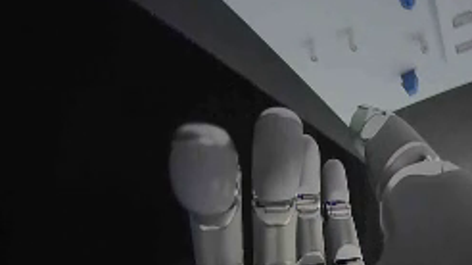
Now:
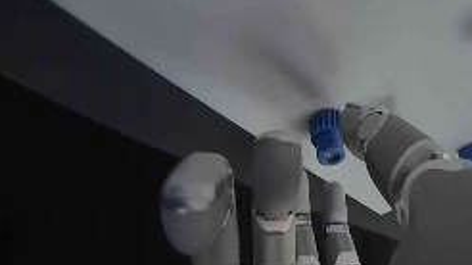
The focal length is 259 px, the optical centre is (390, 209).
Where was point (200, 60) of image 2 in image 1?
out of view
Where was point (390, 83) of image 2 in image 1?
[348, 20]
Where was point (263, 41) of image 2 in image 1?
out of view
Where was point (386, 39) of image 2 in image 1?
out of view
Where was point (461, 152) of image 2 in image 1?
[401, 75]
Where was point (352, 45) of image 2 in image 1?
out of view
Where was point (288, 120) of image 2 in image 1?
[290, 38]
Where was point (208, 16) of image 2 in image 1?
out of view
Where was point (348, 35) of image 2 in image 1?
out of view
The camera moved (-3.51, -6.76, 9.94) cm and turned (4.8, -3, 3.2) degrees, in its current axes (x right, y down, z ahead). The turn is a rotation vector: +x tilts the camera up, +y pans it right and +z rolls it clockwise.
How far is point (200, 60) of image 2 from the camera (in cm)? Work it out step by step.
Match in image 1: out of view, so can't triangulate
Depth by eye ≈ 8.5 cm
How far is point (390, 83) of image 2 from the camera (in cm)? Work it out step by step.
Match in image 1: (348, 20)
Lens distortion: too large to triangulate
Depth by eye ≈ 13.1 cm
